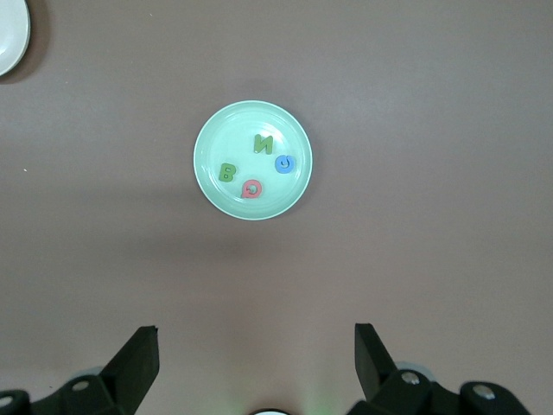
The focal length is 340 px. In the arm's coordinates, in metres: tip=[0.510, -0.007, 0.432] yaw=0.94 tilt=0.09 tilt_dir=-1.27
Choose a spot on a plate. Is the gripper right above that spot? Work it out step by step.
Plate: at (252, 150)
Spot straight below the gripper: (282, 197)
Gap right in the image ≈ -0.050 m
Gap up in the image ≈ 0.081 m
Image right, in the arm's axes = (cos(yaw), sin(yaw)) = (cos(0.94), sin(0.94)) = (0.590, 0.808)
Image up, in the arm's axes = (-sin(yaw), cos(yaw)) = (-0.808, 0.590)
Move = gap right × image right + gap up × image up = -0.050 × (0.590, 0.808) + 0.081 × (-0.808, 0.590) = (-0.095, 0.007) m
Target = tip + move = (0.510, -0.007) + (-0.095, 0.007) = (0.415, 0.000) m
Length of the move = √((-0.095)² + 0.007²) = 0.095 m
Lined up (within 0.02 m)? 0.095 ≥ 0.02, so no
